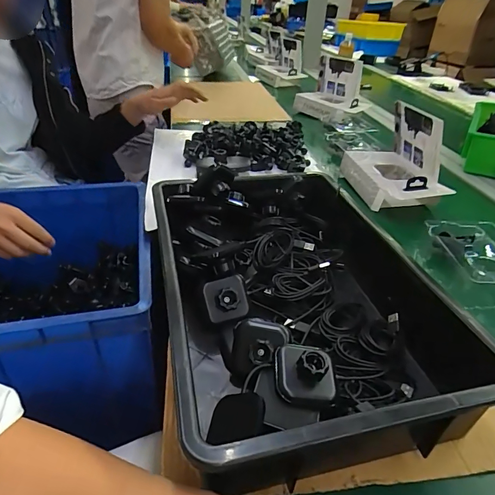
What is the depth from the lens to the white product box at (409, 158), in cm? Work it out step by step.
Edges: (341, 159), (440, 159)
Real size parallel to the image plane: about 19.4 cm
Size in pixels = 440 - 341 = 99 px
Focal length: about 380 px
Distance from the camera = focal length * real size / size in pixels = 380 * 19.4 / 99 = 74.5 cm
